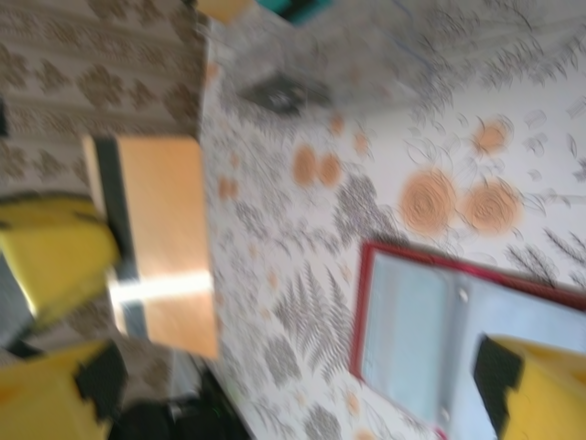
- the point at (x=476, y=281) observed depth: 0.19 m.
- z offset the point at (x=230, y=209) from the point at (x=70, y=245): 0.37 m.
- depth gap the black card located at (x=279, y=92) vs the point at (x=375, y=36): 0.05 m.
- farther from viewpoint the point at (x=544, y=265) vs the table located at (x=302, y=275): The table located at (x=302, y=275).
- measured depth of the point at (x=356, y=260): 0.28 m.
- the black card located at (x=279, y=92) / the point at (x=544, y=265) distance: 0.24 m.
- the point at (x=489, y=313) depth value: 0.18 m.
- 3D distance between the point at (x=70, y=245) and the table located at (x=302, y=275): 0.23 m.
